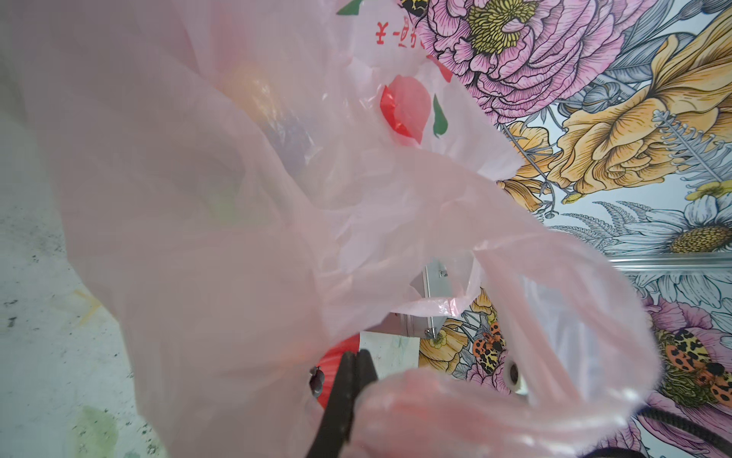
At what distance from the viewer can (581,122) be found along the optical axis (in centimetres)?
48.4

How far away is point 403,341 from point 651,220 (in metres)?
0.679

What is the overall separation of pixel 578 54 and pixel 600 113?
127mm

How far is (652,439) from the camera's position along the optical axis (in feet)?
1.923

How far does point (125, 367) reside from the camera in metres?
0.203

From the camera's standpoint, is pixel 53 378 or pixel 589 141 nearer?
pixel 53 378

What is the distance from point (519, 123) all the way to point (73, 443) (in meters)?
0.692

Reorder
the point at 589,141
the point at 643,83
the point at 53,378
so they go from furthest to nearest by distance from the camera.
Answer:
the point at 589,141 > the point at 643,83 > the point at 53,378

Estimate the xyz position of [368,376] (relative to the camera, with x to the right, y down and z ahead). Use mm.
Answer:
(3, 40, 72)

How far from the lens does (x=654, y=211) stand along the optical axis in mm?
609

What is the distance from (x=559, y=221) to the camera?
2.287ft

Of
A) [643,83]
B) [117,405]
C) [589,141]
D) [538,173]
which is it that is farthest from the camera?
[538,173]

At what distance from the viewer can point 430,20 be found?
402 millimetres

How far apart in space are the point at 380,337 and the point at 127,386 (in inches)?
18.42

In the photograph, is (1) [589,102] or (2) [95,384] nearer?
(2) [95,384]

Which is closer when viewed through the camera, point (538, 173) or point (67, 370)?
point (67, 370)

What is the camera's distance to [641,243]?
0.701 meters

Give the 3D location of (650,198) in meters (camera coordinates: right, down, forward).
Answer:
(0.668, -0.050, 0.585)

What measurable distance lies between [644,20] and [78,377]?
0.726 meters

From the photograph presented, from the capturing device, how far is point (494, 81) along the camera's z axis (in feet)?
1.495

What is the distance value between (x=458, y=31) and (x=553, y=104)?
0.223 meters

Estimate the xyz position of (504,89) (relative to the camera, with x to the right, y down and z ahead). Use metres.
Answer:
(0.263, -0.225, 0.463)

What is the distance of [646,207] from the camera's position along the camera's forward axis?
1.987 feet
